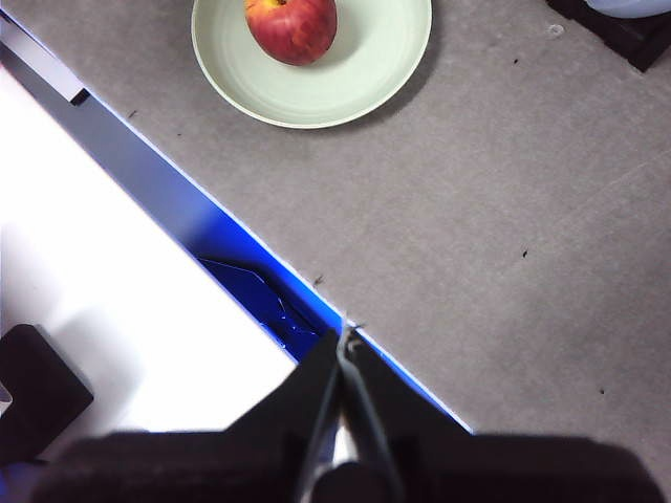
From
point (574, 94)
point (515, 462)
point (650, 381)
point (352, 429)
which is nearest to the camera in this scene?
point (515, 462)

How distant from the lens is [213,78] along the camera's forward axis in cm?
38.6

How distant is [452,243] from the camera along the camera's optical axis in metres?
0.373

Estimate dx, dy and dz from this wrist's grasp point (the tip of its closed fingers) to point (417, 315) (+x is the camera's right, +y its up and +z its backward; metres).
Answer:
(0.057, -0.025, -0.230)

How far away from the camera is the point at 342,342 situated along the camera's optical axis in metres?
0.118

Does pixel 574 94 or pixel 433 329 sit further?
pixel 574 94

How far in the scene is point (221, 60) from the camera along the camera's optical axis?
15.77 inches

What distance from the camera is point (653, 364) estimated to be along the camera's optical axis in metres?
0.347

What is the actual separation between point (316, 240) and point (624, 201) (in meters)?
0.244

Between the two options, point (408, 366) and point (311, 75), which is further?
point (311, 75)

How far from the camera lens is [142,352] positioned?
0.368 metres

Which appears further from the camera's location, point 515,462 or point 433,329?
point 433,329

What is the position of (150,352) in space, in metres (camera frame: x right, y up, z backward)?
(-0.150, -0.079, -0.367)

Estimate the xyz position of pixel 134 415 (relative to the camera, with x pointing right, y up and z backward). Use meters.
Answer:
(-0.158, -0.125, -0.360)

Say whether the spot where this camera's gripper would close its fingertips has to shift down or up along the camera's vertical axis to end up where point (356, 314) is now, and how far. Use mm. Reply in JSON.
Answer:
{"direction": "down", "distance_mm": 25}

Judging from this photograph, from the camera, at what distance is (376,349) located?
0.362m

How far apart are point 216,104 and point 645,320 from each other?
38.2 cm

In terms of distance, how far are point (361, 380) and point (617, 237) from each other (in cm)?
34.1

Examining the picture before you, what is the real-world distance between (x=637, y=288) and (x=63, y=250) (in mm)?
452

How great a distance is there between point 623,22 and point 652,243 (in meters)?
0.177

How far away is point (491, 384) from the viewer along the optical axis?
0.351 metres

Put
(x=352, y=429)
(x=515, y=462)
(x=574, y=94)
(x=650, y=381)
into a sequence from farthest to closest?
(x=574, y=94)
(x=650, y=381)
(x=352, y=429)
(x=515, y=462)

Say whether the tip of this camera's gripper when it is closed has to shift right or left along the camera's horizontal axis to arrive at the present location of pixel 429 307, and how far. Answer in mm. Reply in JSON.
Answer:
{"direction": "right", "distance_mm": 66}

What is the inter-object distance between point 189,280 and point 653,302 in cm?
35.6

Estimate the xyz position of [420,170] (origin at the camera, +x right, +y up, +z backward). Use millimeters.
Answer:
(63, 66, -387)

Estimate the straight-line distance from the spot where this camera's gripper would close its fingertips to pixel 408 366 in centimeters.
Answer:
23.7

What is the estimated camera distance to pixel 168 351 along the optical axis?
367 millimetres
